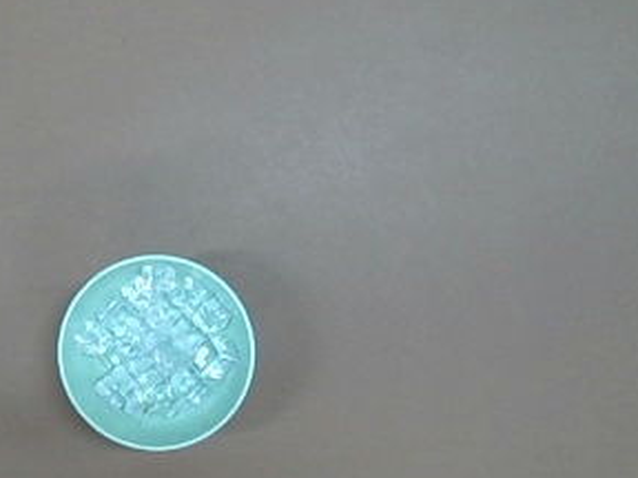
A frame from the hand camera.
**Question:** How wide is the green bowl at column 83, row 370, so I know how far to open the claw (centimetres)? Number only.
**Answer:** 13.5

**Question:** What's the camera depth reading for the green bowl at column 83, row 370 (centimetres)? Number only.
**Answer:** 60.4

